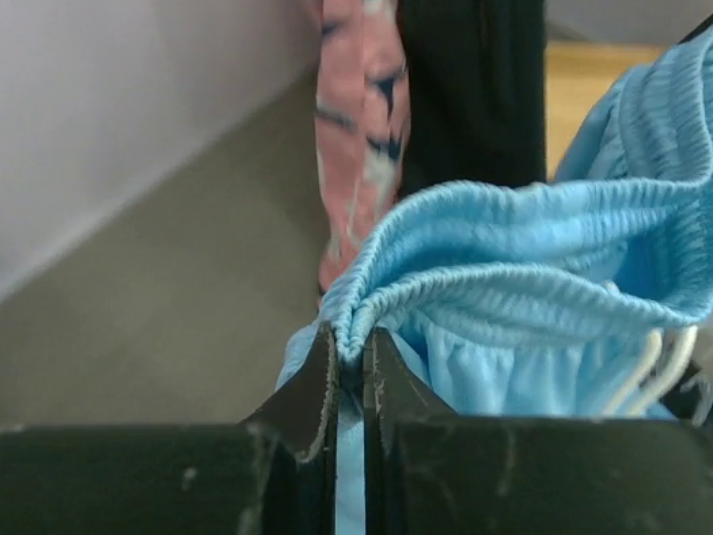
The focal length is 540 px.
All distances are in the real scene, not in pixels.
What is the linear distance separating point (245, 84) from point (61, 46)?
0.257 m

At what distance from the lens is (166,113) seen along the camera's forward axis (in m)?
0.675

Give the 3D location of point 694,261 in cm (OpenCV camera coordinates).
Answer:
(13.3, -0.2, 20.5)

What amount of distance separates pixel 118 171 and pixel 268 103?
23.6 centimetres

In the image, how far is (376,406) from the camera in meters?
0.089

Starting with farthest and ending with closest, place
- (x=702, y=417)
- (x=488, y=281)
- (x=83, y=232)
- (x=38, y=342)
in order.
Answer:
(x=83, y=232) > (x=38, y=342) > (x=702, y=417) > (x=488, y=281)

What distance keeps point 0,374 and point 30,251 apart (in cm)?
14.6

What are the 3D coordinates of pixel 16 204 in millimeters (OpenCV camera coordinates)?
(-376, -70, 594)

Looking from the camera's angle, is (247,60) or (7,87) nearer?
(7,87)

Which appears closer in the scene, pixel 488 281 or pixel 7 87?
pixel 488 281

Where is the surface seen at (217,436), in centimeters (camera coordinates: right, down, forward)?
(-0.9, 1.1, 3.4)

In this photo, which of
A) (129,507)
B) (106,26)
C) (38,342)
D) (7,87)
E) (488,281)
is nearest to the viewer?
(129,507)

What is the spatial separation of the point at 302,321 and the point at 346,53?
0.322 m

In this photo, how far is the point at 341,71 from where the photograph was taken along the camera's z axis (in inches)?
15.26

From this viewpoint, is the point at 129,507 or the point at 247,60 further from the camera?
the point at 247,60

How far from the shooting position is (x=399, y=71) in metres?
0.408

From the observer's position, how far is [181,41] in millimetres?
629

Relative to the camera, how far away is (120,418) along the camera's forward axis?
1.849ft

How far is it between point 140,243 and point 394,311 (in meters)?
0.578

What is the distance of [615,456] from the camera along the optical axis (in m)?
0.033

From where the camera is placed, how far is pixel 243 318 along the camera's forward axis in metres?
0.616

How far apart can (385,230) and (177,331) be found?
498mm

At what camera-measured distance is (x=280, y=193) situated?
27.65 inches
